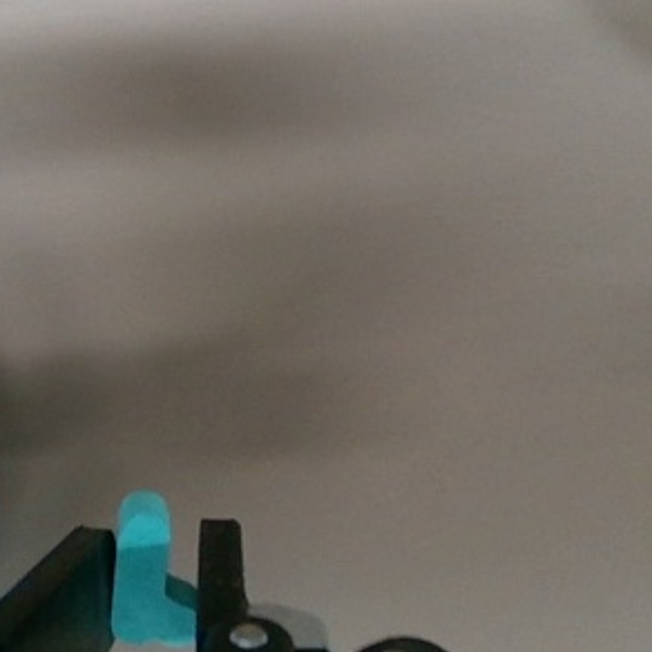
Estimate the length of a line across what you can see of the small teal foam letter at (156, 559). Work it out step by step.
Real size ~ 2.6 cm
Opposite edges: (151, 643), (160, 493)
Size in pixels = sqrt((160 - 151)**2 + (643 - 493)**2) = 150 px
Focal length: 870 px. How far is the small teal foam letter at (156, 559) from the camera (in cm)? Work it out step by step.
Distance = focal length * real size / size in pixels = 870 * 2.6 / 150 = 15.1 cm
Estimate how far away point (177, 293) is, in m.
0.242
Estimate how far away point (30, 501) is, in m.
0.257
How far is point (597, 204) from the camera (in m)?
0.246
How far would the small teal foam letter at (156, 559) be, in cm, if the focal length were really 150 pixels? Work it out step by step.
Distance = focal length * real size / size in pixels = 150 * 2.6 / 150 = 2.6 cm
